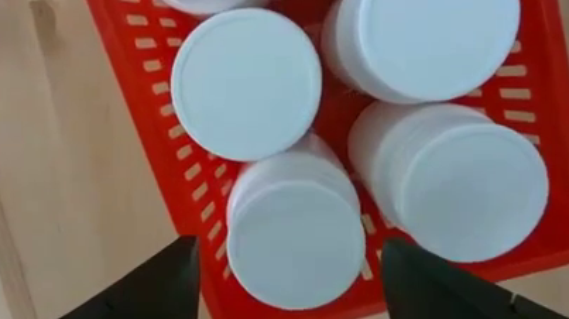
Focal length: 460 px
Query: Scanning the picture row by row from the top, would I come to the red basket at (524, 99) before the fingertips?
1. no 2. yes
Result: 2
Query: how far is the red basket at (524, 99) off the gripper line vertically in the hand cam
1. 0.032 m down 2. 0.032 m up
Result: 2
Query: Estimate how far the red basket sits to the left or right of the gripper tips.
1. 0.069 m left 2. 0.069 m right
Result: 2
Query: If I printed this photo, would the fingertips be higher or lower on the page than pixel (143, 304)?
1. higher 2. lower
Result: 1
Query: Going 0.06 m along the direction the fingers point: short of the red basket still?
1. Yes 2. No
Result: 2
